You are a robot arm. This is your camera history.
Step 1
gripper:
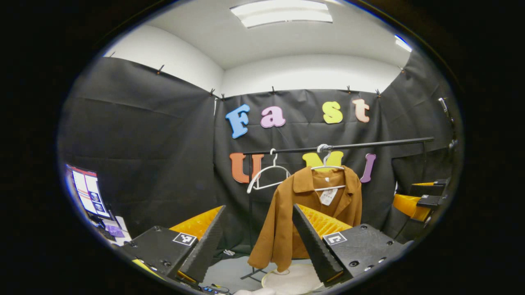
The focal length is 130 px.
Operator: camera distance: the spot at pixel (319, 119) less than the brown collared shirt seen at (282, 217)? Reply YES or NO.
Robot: NO
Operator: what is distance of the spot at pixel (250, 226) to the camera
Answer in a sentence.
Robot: The estimated depth of the spot at pixel (250, 226) from the camera is 984 millimeters.
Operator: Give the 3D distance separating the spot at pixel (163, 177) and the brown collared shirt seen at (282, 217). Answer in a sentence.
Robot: The distance separating the spot at pixel (163, 177) and the brown collared shirt seen at (282, 217) is roughly 768 millimeters.
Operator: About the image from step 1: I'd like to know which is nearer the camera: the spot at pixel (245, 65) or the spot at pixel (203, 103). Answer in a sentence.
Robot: Of the spot at pixel (245, 65) and the spot at pixel (203, 103), the shallower in depth is the spot at pixel (203, 103).
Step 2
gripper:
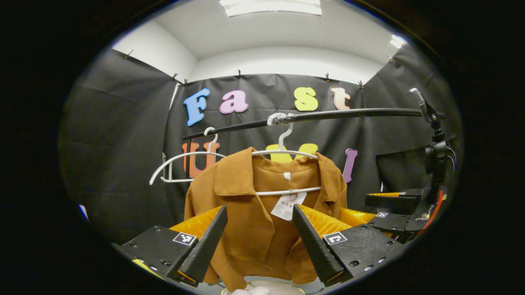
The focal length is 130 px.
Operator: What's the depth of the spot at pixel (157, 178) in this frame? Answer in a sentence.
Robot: The depth of the spot at pixel (157, 178) is 660 millimeters.
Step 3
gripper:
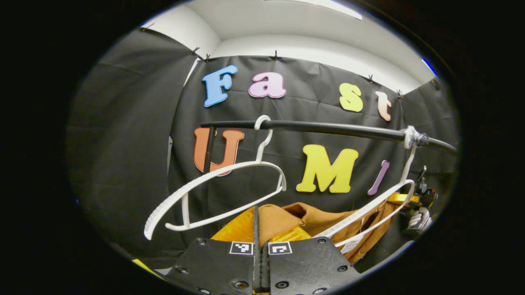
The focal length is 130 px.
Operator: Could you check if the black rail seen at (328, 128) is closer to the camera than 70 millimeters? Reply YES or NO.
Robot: NO
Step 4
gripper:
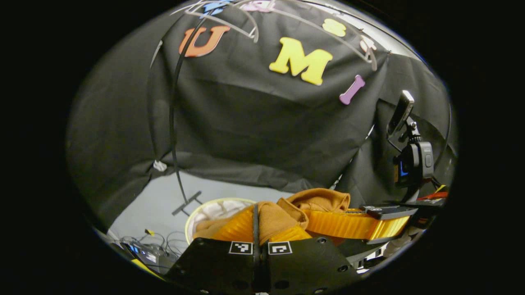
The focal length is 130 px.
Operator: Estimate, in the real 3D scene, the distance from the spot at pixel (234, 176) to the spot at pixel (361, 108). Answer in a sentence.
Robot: The distance from the spot at pixel (234, 176) to the spot at pixel (361, 108) is 1125 millimeters.
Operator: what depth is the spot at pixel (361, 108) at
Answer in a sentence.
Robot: The spot at pixel (361, 108) has a depth from the camera of 679 millimeters.
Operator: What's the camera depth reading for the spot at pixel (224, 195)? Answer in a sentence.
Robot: The distance between the lens and the spot at pixel (224, 195) is 946 millimeters.
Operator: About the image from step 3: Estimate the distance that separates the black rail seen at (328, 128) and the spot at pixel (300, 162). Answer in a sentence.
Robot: Going straight from the black rail seen at (328, 128) to the spot at pixel (300, 162) covers 477 millimeters.
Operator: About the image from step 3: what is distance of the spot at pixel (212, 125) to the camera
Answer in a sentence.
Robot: The scene depth at the spot at pixel (212, 125) is 298 millimeters.
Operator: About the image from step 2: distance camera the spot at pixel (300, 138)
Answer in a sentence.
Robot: From the lens, the spot at pixel (300, 138) is about 804 millimeters away.
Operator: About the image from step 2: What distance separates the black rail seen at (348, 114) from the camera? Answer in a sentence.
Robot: The distance from the camera to the black rail seen at (348, 114) comes out to 194 millimeters.
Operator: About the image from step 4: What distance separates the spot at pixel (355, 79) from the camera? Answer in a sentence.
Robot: Measured from the camera, the spot at pixel (355, 79) is 582 millimeters away.
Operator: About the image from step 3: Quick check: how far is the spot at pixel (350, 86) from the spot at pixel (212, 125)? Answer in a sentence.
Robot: The 3D distance between the spot at pixel (350, 86) and the spot at pixel (212, 125) comes to 834 millimeters.
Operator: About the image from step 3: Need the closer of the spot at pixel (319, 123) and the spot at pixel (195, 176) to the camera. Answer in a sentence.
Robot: Between the spot at pixel (319, 123) and the spot at pixel (195, 176), the one more in the foreground is the spot at pixel (319, 123).
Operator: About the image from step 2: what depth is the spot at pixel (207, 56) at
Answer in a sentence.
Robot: From where the picture was taken, the spot at pixel (207, 56) is about 1449 millimeters away.
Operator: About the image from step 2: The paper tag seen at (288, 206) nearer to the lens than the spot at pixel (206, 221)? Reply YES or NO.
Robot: NO
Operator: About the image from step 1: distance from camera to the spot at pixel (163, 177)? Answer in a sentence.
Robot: In camera coordinates, the spot at pixel (163, 177) has a depth of 647 millimeters.
